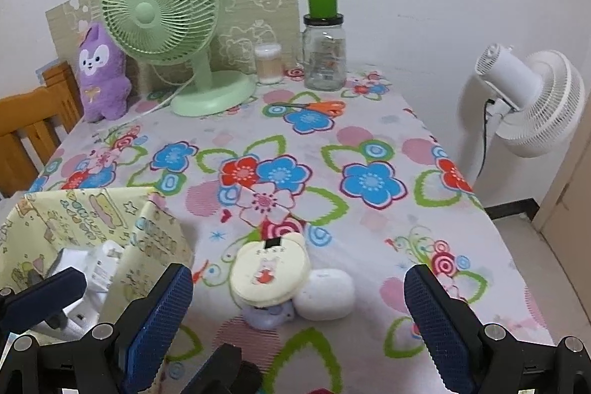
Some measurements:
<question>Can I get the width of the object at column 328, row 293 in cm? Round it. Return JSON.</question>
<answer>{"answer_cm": 5}</answer>
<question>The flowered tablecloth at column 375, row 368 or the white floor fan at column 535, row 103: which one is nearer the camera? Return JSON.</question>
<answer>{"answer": "flowered tablecloth"}</answer>
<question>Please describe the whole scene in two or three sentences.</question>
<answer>A table covered with a colourful floral cloth holds a few small items, including a round cream object with an animal picture on it, a pair of orange-handled scissors and a glass jar. A green fan and a purple plush toy are towards the back, with a patterned box at the left and a white fan off to the right. Dark gripper parts show along the bottom of the view.</answer>
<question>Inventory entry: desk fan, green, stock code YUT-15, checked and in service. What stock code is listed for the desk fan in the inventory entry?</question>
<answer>Stock code YUT-15</answer>
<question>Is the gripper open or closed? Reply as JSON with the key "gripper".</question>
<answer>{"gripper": "open"}</answer>
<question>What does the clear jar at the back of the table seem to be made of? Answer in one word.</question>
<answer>Glass</answer>
